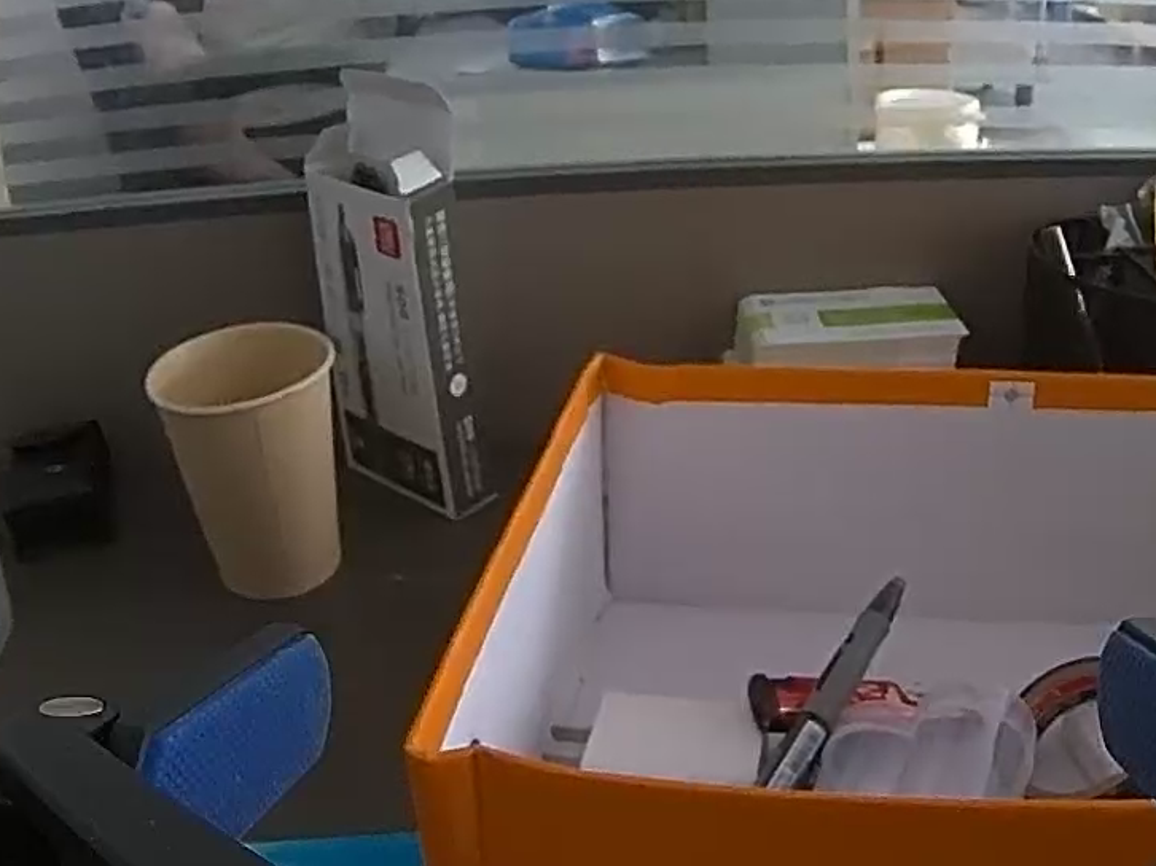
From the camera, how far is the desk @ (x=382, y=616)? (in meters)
0.436m
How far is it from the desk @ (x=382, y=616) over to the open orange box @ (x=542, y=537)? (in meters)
0.133m
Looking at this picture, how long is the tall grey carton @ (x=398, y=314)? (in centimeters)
18.4cm
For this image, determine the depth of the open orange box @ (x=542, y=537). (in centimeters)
33.9cm
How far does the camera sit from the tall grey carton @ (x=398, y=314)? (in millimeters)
462mm
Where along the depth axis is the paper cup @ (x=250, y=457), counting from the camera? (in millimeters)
411mm
